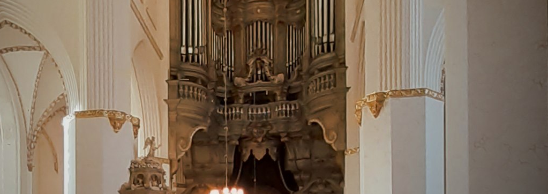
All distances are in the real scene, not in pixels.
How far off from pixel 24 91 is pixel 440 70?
921 cm

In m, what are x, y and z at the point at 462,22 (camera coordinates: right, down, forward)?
(1.06, -0.42, 5.41)

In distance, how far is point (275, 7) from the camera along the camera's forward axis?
20.7 metres

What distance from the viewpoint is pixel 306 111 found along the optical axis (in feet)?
64.0

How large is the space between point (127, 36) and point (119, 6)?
55 cm

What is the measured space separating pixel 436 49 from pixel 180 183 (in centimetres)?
994

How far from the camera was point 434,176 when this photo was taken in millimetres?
11388

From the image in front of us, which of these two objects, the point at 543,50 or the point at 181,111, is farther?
the point at 181,111

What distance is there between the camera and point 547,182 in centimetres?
491

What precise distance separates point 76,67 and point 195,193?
7.00m

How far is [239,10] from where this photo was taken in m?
20.8

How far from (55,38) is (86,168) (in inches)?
82.1

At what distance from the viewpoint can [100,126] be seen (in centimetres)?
1373

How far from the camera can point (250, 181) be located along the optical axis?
21.0 meters

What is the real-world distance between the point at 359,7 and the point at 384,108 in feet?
14.7

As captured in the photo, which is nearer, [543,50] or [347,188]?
[543,50]

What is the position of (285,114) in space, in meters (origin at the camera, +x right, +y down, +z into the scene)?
(0.25, 0.37, 20.09)

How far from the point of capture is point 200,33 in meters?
19.7

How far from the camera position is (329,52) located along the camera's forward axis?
60.5 ft

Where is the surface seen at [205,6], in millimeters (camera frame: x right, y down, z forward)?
(-1461, -1939, 20174)
